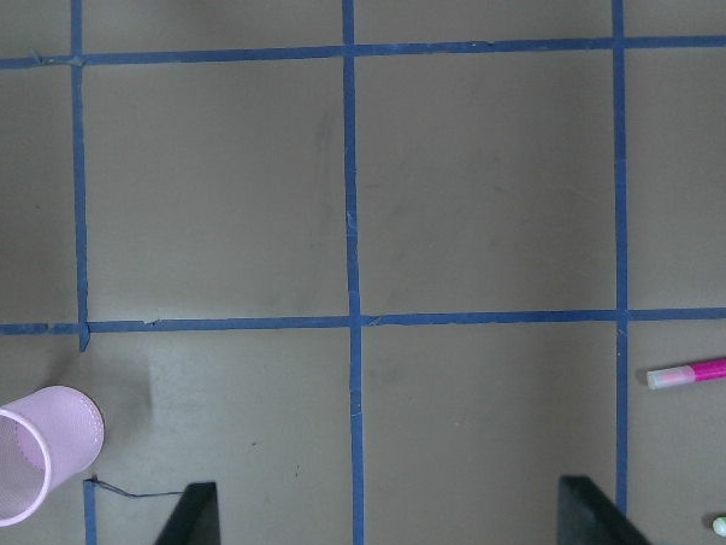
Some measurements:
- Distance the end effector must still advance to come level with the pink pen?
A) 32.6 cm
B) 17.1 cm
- A)
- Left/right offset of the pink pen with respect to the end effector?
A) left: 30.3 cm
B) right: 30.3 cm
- B)
